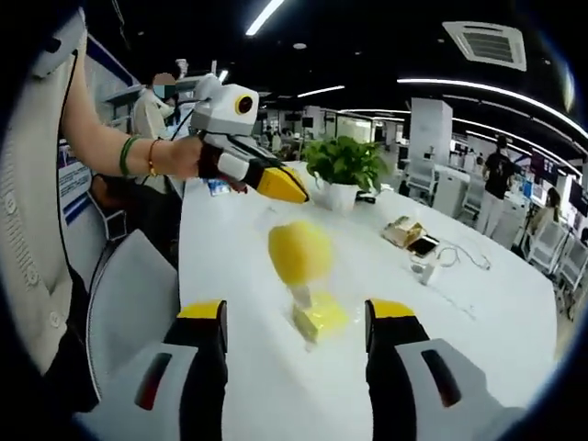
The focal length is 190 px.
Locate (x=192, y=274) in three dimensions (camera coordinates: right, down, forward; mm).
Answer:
(-277, 152, 454)

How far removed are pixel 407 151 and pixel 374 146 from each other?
4.93m

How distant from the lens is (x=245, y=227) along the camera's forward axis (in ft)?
2.30

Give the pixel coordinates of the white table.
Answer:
[478,322]

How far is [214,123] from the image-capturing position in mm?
187

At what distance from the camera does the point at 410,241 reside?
1.892 feet

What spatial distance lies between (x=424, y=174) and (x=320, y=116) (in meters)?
3.80

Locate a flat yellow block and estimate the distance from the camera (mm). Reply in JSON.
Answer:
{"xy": [321, 315], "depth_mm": 317}

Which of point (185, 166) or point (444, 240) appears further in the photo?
point (444, 240)

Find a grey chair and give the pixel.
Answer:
[129,303]

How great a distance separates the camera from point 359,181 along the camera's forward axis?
0.71 metres

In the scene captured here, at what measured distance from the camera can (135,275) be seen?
295 mm

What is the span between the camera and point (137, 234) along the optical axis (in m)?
0.35

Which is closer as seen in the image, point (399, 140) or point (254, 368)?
point (254, 368)

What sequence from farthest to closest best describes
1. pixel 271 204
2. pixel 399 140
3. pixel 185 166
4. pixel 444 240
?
1. pixel 399 140
2. pixel 271 204
3. pixel 444 240
4. pixel 185 166

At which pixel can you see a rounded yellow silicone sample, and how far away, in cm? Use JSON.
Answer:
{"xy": [299, 250], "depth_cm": 19.6}

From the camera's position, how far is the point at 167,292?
37.3cm

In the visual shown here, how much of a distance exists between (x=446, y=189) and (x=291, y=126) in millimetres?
4649

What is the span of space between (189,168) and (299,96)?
5.98 meters

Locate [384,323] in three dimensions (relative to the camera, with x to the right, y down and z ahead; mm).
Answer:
(43, 51, 75)

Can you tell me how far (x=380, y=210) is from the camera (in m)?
0.85

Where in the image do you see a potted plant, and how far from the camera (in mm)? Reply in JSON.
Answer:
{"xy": [344, 165], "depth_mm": 693}
